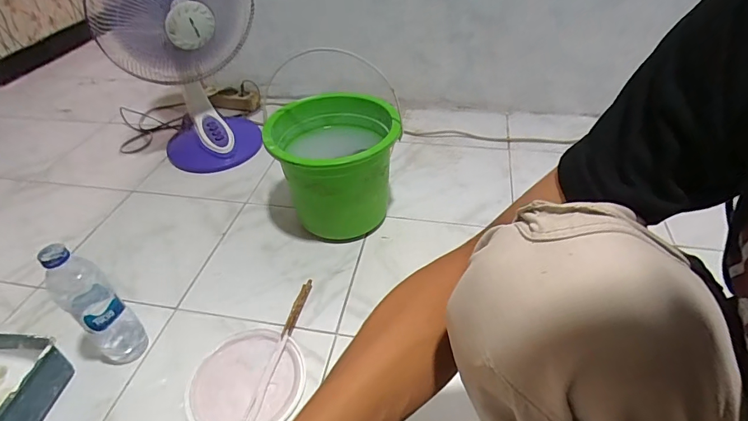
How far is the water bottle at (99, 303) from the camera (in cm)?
61.8
